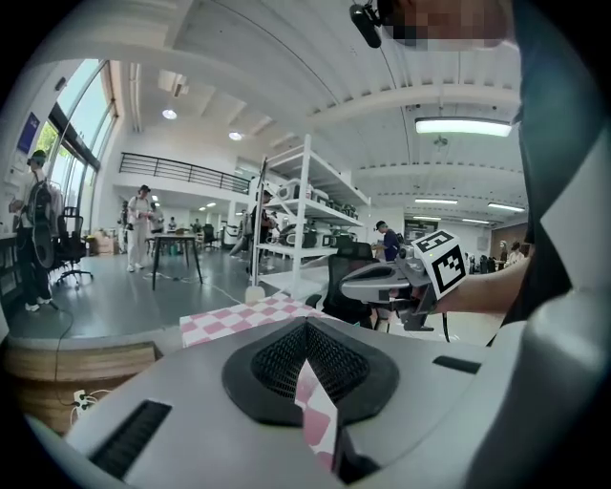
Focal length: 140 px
Prompt: For my depth test, please say which of pixel 303,274 and pixel 299,212 is the farther object.
Response: Of the two, pixel 303,274 and pixel 299,212, the farther is pixel 303,274.

Prompt: Straight-line distance, pixel 303,274 to pixel 179,180, in metres?
Response: As the crow flies, pixel 303,274 to pixel 179,180 is 6.13 meters.

Prompt: Tell me the distance from the camera to pixel 187,187. (Unit: metres)
Response: Pixel 187,187 has a depth from the camera of 4.60 meters.

Prompt: At what distance from the camera does pixel 212,129 appear, in metres?
Response: Seen from the camera, pixel 212,129 lies at a depth of 4.53 meters.

